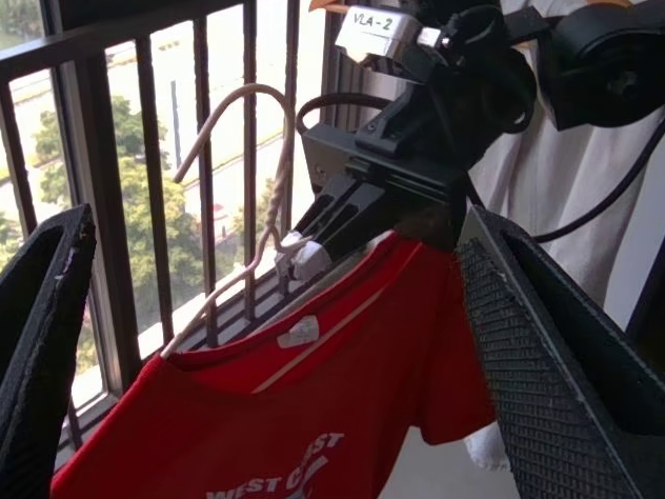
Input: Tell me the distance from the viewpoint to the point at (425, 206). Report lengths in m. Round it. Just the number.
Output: 0.38
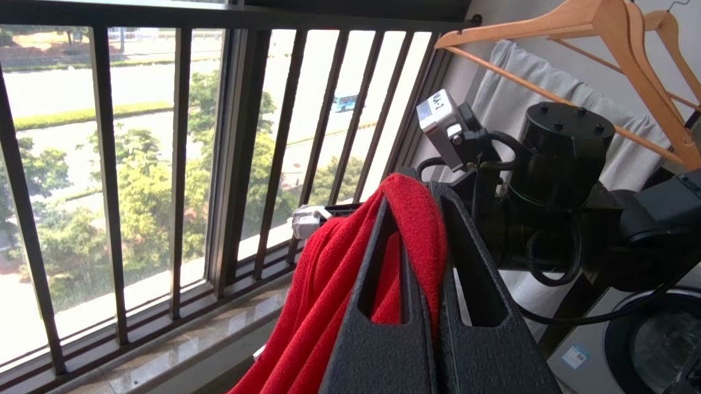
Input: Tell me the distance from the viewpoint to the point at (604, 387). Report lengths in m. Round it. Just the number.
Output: 1.46
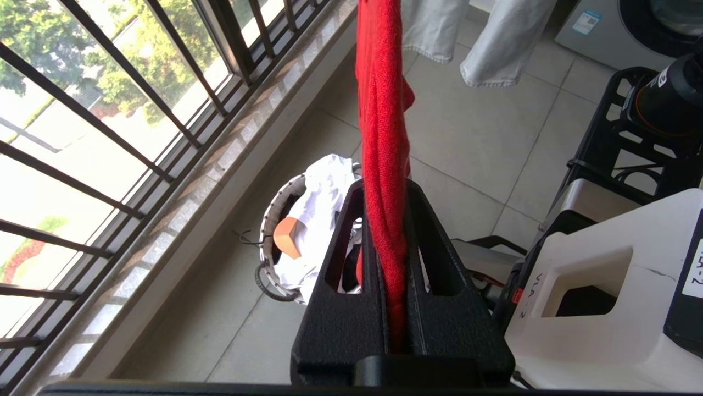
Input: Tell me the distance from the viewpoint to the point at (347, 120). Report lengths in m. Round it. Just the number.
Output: 1.38
